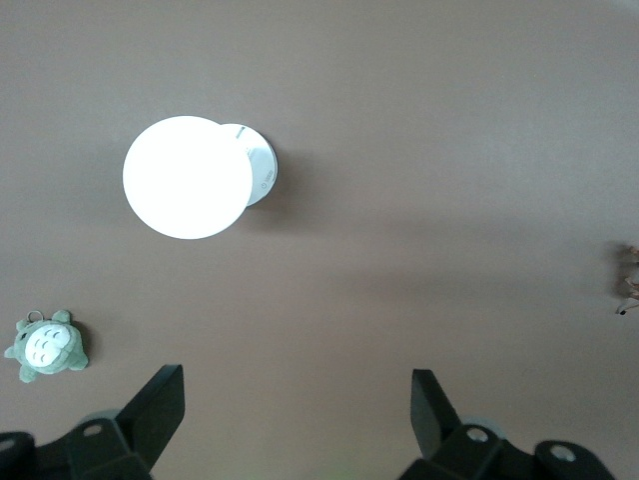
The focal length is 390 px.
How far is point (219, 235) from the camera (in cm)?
59.5
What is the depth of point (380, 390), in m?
0.65
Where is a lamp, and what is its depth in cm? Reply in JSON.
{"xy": [194, 170], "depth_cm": 35.5}
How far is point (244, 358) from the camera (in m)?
0.63
